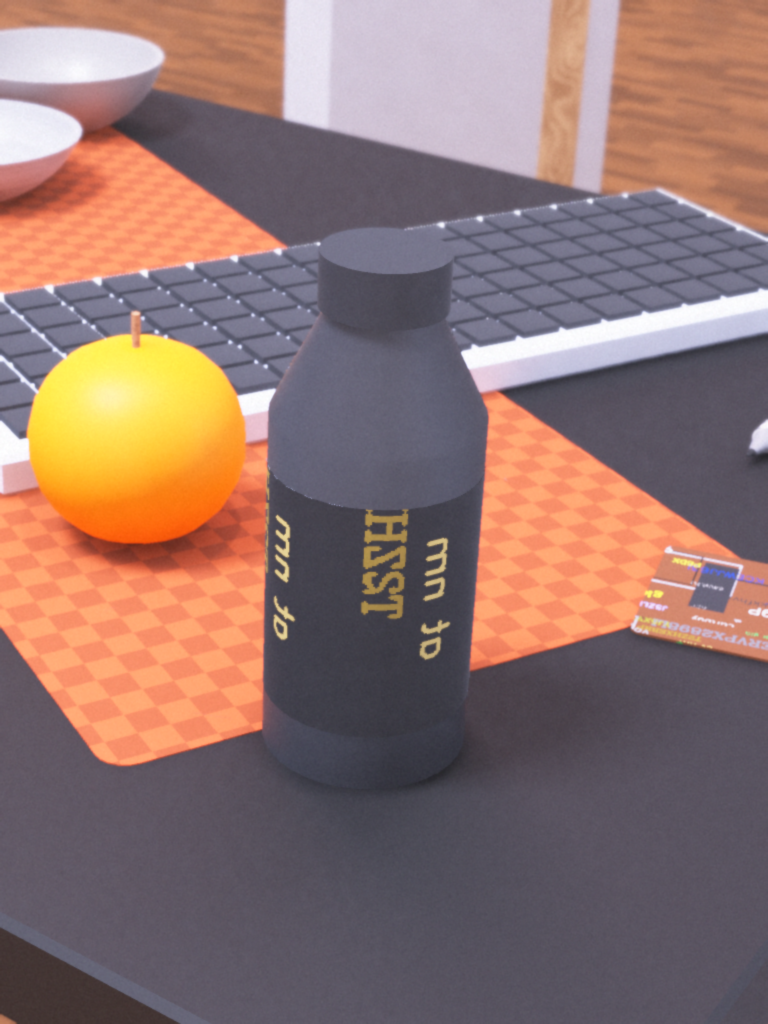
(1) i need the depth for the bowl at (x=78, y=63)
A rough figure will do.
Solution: About 959 mm.
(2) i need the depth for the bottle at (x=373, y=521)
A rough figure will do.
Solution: About 416 mm.
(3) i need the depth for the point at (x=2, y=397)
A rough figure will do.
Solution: About 598 mm.
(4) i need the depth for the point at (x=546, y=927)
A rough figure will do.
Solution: About 408 mm.
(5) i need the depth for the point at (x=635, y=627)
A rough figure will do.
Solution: About 521 mm.
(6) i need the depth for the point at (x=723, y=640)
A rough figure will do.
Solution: About 517 mm.
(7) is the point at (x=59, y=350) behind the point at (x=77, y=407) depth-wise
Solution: Yes.
